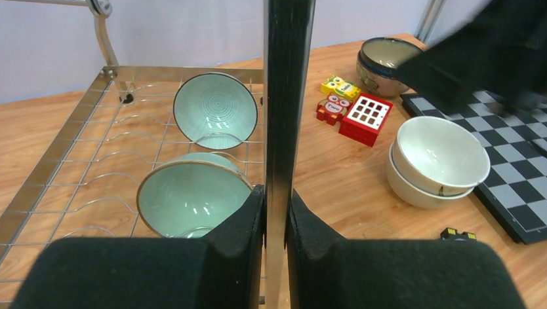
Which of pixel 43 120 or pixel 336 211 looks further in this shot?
pixel 43 120

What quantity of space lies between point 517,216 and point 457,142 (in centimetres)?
13.0

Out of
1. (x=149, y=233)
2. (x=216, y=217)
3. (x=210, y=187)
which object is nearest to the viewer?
(x=210, y=187)

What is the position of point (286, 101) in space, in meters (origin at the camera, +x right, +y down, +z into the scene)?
(0.003, -0.013, 0.071)

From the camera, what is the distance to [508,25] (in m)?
0.169

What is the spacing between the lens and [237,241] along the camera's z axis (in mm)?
77

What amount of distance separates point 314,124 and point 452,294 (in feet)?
1.608

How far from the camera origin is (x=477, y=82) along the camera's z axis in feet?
0.625

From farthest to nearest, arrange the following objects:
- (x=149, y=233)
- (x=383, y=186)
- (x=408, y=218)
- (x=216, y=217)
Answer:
1. (x=383, y=186)
2. (x=408, y=218)
3. (x=149, y=233)
4. (x=216, y=217)

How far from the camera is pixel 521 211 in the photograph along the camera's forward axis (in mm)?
380

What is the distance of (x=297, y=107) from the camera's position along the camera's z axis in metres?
0.073

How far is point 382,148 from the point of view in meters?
0.478

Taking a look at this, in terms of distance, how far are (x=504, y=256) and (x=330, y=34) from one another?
565mm

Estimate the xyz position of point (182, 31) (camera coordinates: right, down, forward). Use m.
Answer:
(-0.178, -0.240, 0.551)

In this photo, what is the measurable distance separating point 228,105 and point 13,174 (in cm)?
32.9

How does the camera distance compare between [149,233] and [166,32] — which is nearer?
[149,233]

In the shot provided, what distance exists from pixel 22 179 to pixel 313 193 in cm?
41.7

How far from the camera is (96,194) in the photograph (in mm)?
394

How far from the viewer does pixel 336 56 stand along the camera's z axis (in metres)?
0.678

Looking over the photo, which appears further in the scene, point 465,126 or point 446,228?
point 465,126

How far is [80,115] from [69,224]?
179 mm

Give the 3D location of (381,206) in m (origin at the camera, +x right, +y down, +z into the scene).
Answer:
(0.154, 0.074, 0.401)

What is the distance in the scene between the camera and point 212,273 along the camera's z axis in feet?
0.133
